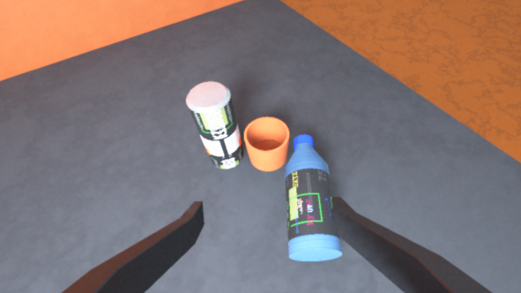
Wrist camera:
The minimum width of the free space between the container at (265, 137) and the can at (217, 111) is 0.7 centimeters.
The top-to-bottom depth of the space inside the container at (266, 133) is 4.9 centimeters.
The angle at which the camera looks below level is 54°.
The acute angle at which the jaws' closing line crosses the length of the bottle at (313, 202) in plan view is 89°.
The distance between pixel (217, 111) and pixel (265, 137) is 13.6 centimeters.
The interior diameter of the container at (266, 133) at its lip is 5.9 centimeters.
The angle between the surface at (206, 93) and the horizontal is 0°.
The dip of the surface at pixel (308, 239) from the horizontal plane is 19°.
